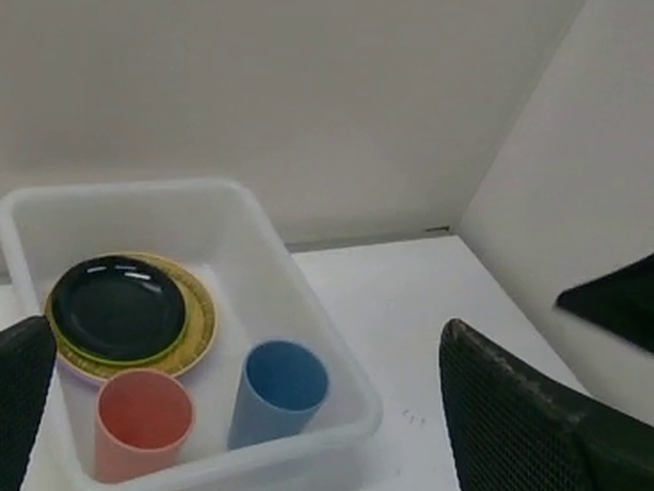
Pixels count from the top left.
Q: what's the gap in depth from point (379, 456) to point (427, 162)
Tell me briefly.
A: Point (427, 162) is farther by 26.3 cm.
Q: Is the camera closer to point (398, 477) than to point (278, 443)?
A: no
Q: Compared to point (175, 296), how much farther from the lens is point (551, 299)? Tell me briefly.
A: Depth difference is 26.2 cm.
